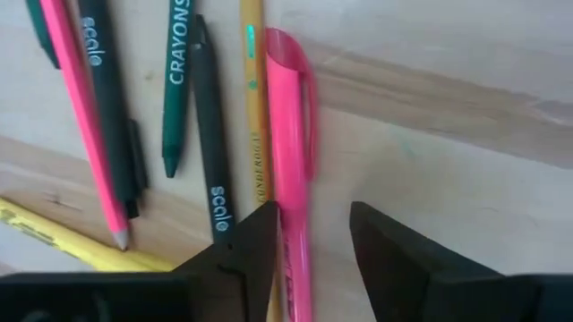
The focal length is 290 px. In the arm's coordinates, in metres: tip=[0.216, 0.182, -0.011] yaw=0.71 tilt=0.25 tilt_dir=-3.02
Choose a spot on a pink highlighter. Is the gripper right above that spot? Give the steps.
Pink highlighter: pixel (291, 170)
Where the gripper would land: (317, 207)
Error right in the picture: about -0.010 m
Error up in the picture: about 0.016 m
Picture right, in the arm's axes = (cos(yaw), sin(yaw)) = (cos(0.71), sin(0.71)) = (0.758, 0.652)
Picture up, in the arm's axes = (-sin(yaw), cos(yaw)) = (-0.652, 0.758)
Move = error right * picture right + error up * picture up = -0.010 * (0.758, 0.652) + 0.016 * (-0.652, 0.758) = (-0.018, 0.006) m
Target = tip + move = (0.216, 0.182) + (-0.018, 0.006) = (0.198, 0.188) m
Distance to move = sqrt((-0.018)^2 + 0.006^2) = 0.019 m
Lined up (within 0.02 m)? 0.019 < 0.02, so yes
